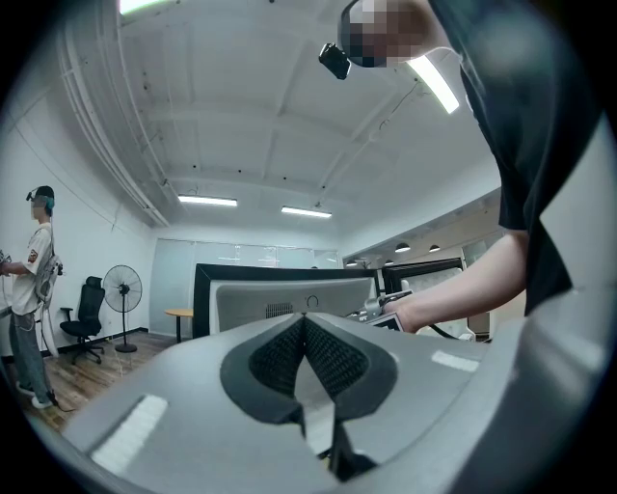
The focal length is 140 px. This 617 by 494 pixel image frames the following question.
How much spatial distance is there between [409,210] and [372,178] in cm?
132.9

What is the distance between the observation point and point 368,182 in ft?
12.548

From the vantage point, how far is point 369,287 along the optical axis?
0.379 metres

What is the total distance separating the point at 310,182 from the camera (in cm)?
384.1

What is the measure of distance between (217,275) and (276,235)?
462.1 centimetres

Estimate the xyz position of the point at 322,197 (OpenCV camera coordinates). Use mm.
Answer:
(422, -1449, 4165)

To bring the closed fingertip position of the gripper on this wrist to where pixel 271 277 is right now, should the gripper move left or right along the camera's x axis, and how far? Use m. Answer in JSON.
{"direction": "left", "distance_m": 0.068}

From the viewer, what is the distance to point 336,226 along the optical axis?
18.628ft

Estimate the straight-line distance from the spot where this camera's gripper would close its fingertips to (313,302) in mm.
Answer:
419

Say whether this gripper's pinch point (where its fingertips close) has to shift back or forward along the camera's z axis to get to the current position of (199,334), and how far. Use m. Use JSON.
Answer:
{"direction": "forward", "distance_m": 0.042}

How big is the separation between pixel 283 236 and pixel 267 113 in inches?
137.49

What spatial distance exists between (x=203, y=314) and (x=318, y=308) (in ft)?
1.332

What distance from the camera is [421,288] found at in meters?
0.363

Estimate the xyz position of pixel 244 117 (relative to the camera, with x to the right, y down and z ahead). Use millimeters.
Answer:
(-1122, -2274, 1938)

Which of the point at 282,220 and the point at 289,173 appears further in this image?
the point at 282,220

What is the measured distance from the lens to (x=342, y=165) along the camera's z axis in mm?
3260

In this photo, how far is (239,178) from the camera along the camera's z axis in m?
3.267

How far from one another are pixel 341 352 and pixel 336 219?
560.6 cm

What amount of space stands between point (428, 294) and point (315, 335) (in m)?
0.212

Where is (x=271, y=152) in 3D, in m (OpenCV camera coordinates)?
(-0.799, -2.030, 2.797)

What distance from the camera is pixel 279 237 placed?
4731mm

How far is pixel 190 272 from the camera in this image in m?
3.193

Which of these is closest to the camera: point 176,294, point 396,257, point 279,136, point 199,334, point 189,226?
point 199,334

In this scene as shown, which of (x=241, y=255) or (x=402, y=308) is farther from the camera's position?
(x=241, y=255)

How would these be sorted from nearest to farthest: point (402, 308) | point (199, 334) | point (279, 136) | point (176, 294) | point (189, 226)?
point (199, 334)
point (402, 308)
point (279, 136)
point (176, 294)
point (189, 226)

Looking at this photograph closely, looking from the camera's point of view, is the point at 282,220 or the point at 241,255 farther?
the point at 282,220

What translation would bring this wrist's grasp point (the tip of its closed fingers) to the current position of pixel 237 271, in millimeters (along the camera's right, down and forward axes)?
(-114, -15, 96)
